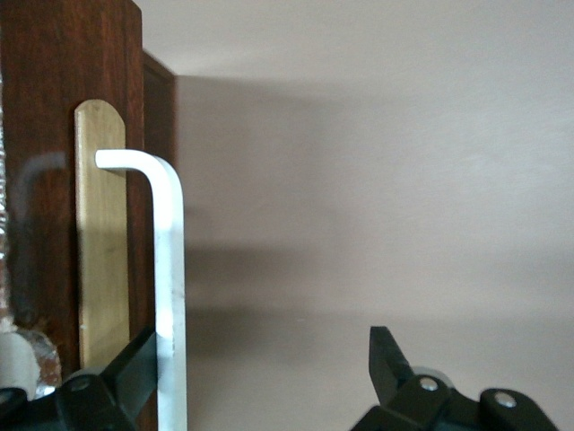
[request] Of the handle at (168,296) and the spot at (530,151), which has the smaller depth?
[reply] handle at (168,296)
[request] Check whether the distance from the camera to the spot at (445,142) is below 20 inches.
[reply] Yes
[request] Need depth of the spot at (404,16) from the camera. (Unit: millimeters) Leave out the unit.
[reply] 265
